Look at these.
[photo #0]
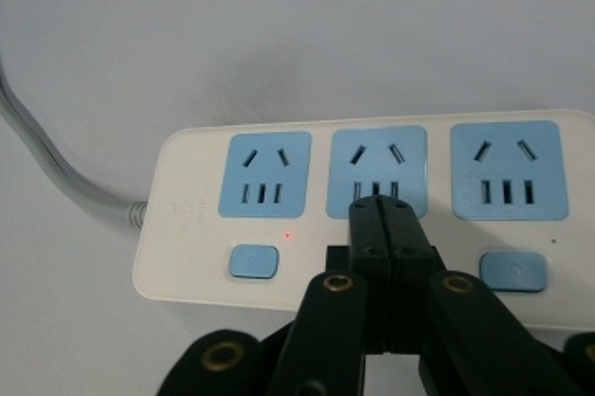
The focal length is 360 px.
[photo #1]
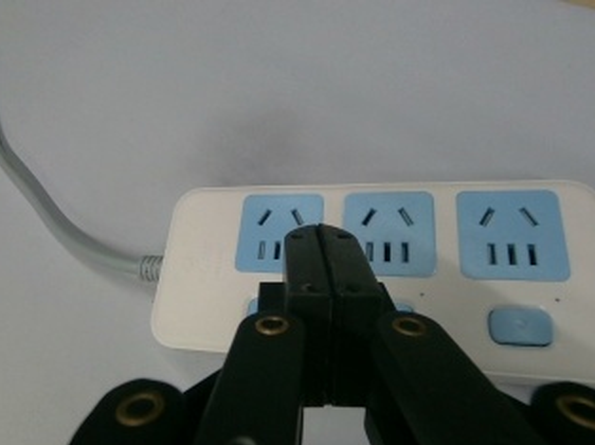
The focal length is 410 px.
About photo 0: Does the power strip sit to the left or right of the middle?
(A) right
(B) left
(A)
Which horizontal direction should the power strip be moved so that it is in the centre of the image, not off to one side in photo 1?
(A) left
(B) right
(A)
